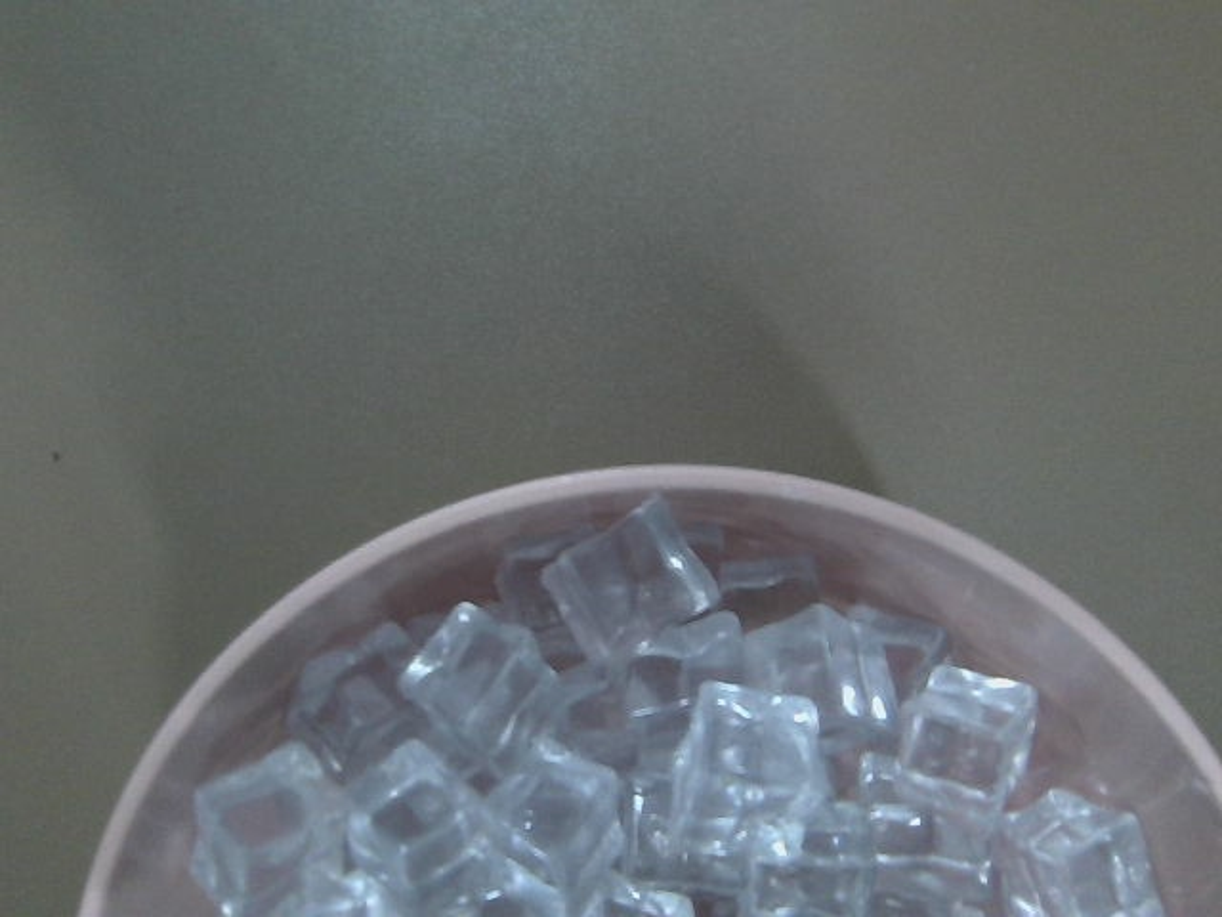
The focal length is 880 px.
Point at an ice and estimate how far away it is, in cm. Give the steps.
Position in the image: (634, 581)
Edge pixels: (565, 622), (688, 548)
Size in pixels = √((688 - 565)² + (622 - 548)²) = 144 px
True size ≈ 2.8 cm
Depth = focal length × true size / size in pixels = 880 × 2.8 / 144 = 17.1 cm
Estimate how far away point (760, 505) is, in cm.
18.0
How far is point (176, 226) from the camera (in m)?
0.237
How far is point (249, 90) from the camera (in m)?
0.234
